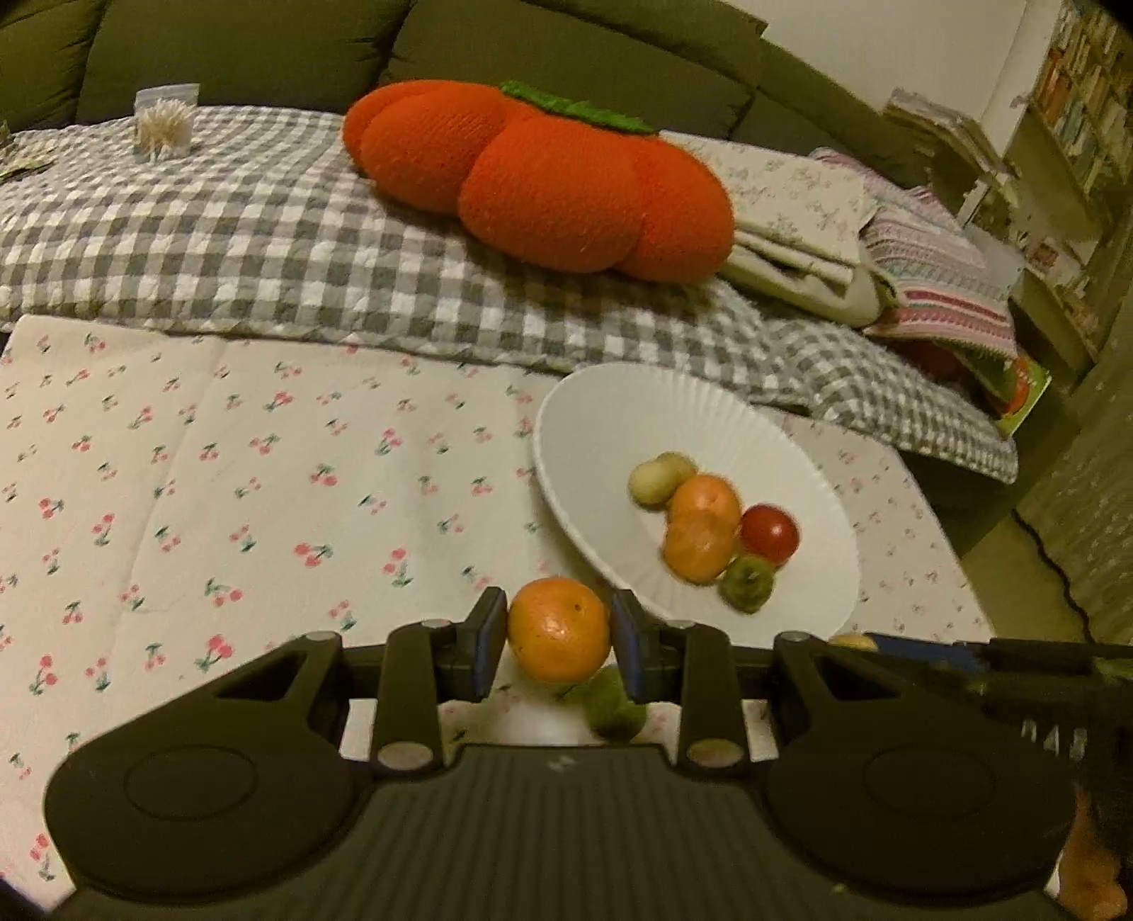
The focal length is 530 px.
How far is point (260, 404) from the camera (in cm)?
26.7
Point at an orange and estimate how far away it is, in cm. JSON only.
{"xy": [560, 629], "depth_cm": 14.5}
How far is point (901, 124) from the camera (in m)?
0.885
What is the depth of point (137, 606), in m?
0.166
